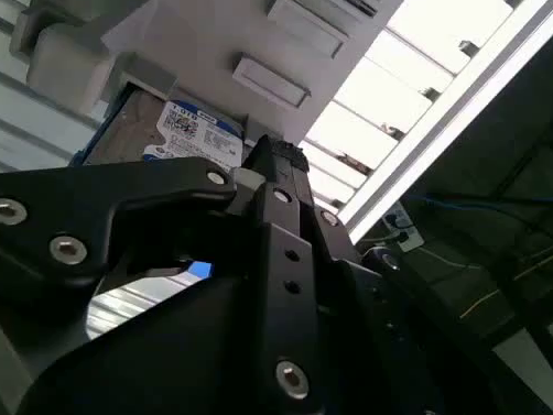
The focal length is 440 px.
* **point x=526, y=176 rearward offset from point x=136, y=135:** 42.8 inches
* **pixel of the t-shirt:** not in frame
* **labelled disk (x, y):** x=191, y=130
